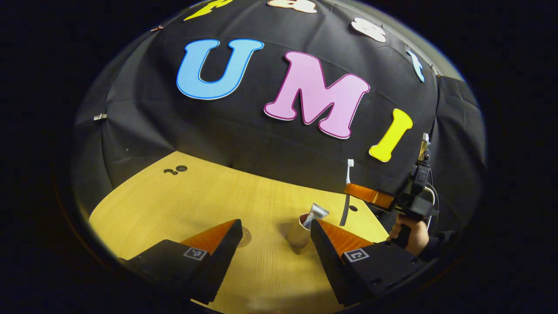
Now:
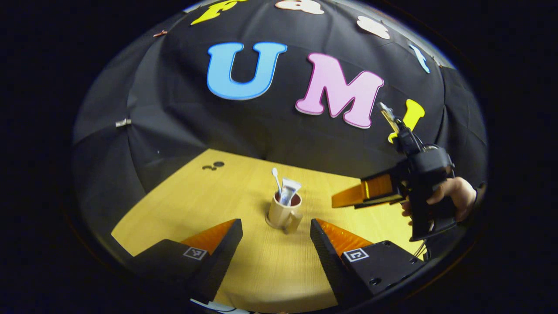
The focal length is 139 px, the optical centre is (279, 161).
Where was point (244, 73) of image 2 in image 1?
[214, 71]
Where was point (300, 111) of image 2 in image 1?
[269, 115]
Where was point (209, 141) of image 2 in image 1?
[175, 142]
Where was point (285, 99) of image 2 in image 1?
[255, 101]
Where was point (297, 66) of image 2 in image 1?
[272, 66]
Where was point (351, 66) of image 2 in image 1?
[333, 67]
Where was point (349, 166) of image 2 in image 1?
[322, 179]
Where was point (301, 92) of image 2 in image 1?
[272, 94]
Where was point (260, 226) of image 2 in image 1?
hidden
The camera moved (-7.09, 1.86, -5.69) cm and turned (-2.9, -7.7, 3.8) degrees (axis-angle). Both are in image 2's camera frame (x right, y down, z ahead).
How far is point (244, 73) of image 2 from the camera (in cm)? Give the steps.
Match in image 1: (214, 71)
Lens distortion: too large to triangulate
Depth ≈ 43.7 cm
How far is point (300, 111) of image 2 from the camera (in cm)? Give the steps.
Match in image 1: (269, 115)
Lens distortion: too large to triangulate
Depth ≈ 54.3 cm
